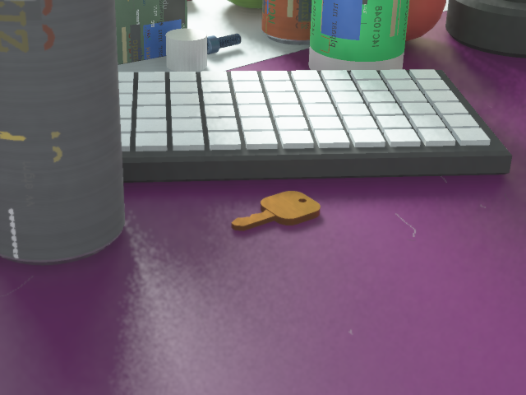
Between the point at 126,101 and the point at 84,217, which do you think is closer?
the point at 84,217

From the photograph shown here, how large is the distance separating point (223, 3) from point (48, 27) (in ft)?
1.433

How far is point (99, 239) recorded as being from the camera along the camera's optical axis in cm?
40.0

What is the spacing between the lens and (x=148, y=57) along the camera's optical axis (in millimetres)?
637

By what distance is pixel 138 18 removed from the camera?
621 mm

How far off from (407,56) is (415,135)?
0.610 ft

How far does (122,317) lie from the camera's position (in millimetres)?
364

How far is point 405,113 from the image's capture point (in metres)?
0.524

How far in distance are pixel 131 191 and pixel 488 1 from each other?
340 mm

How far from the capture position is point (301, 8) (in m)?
0.660

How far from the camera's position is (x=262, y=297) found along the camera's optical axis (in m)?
0.380

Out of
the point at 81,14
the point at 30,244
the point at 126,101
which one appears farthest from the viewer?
the point at 126,101

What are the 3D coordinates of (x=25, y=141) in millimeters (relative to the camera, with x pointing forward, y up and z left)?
(366, 22, 95)

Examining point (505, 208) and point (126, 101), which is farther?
point (126, 101)

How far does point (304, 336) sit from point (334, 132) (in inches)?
6.37

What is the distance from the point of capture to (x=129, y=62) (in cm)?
63.0

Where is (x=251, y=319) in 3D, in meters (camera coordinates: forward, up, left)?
(0.365, -0.049, 0.005)
